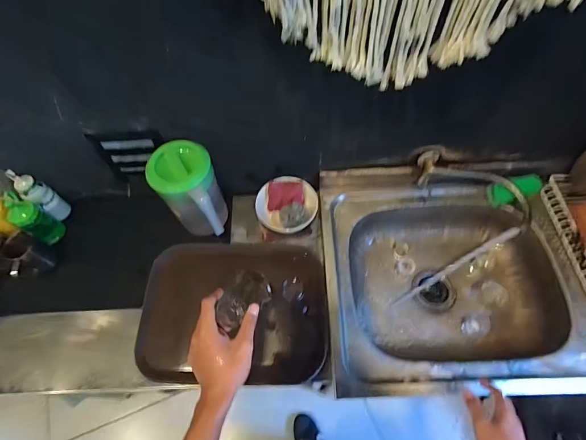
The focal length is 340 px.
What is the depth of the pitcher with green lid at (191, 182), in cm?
75.4
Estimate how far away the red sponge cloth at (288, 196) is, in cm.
85.4
